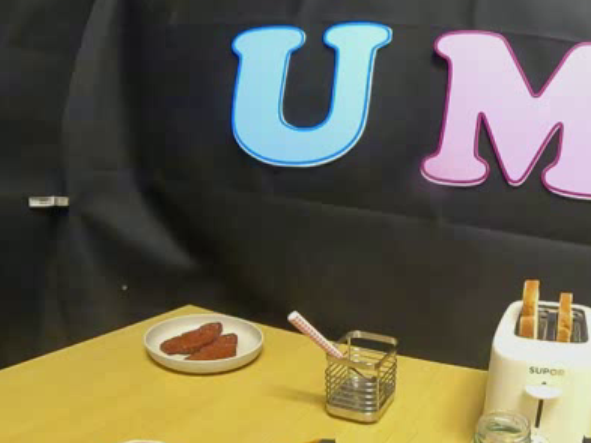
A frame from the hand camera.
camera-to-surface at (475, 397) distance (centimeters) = 60.2
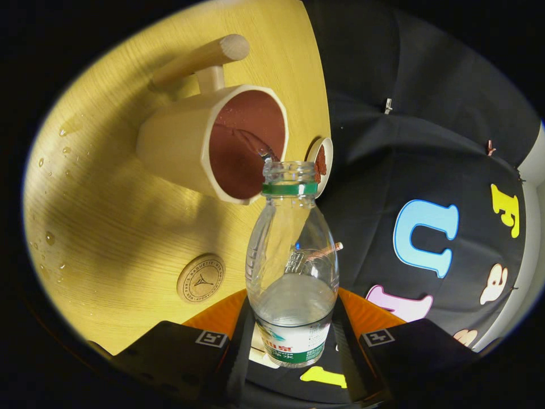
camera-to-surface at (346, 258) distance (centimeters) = 58.4
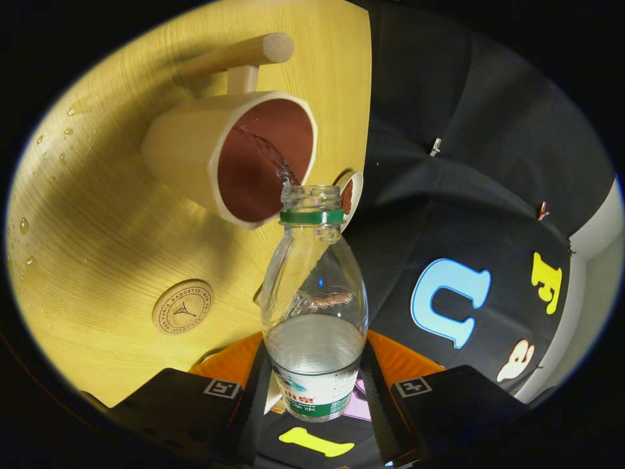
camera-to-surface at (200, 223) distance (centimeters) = 20.5
